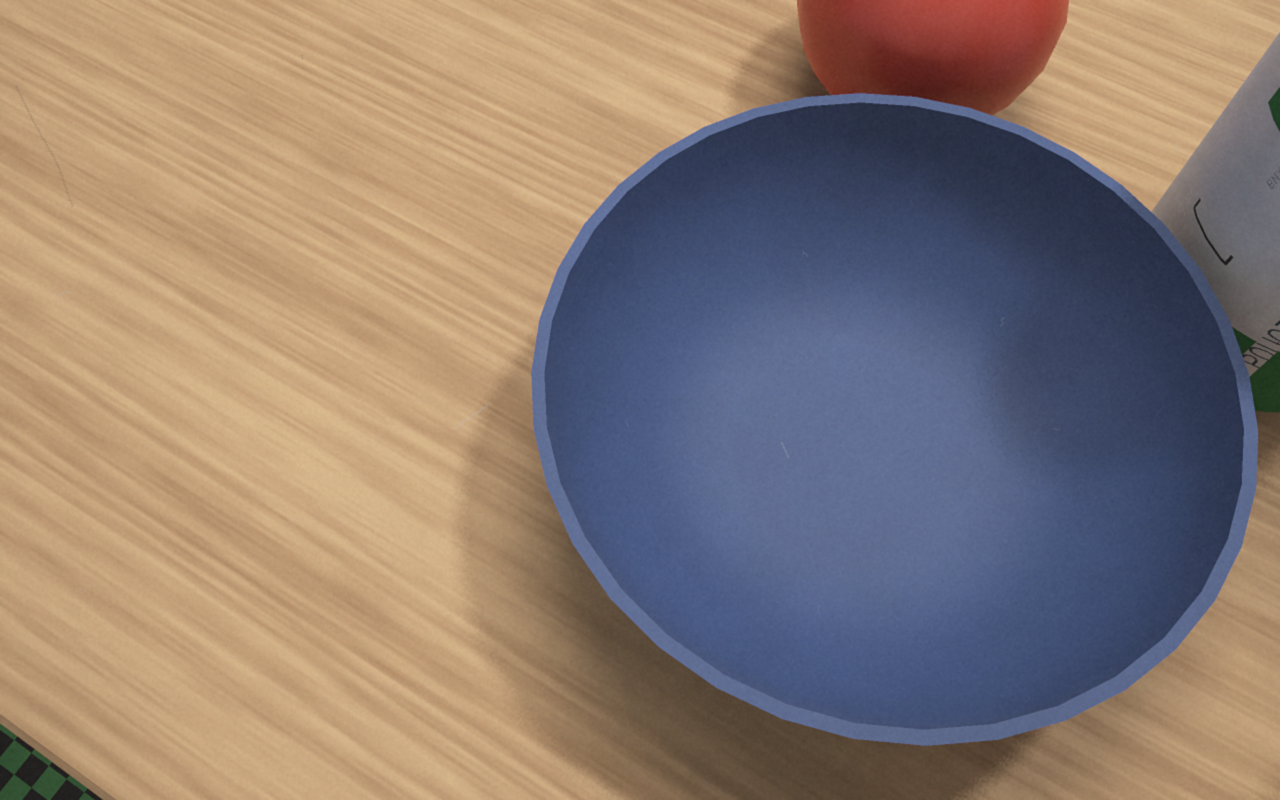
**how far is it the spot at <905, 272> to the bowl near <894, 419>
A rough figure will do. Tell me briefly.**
It's about 4 cm.

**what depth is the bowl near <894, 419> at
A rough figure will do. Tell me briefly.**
Around 29 cm.

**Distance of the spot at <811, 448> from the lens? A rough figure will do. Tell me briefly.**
I'd say 29 cm.

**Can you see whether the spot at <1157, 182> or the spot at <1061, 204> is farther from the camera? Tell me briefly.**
It's the spot at <1157, 182>.

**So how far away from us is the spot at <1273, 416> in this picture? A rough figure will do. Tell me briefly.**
Maybe 29 cm.

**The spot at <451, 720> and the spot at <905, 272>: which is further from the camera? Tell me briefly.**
The spot at <905, 272>.

